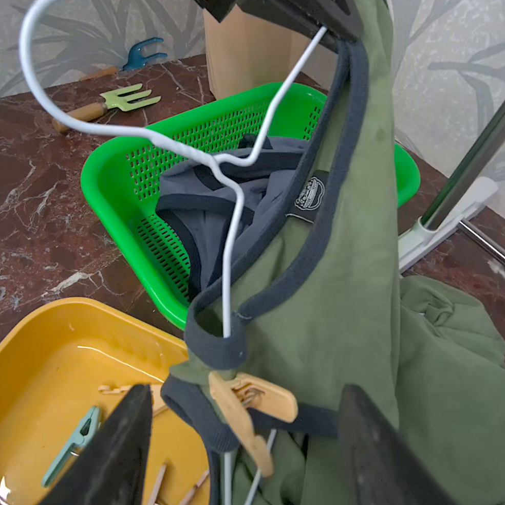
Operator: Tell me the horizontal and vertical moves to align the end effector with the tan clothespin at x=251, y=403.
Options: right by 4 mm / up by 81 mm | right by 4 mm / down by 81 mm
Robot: right by 4 mm / down by 81 mm
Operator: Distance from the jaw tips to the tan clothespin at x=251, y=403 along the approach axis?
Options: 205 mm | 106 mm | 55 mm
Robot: 55 mm
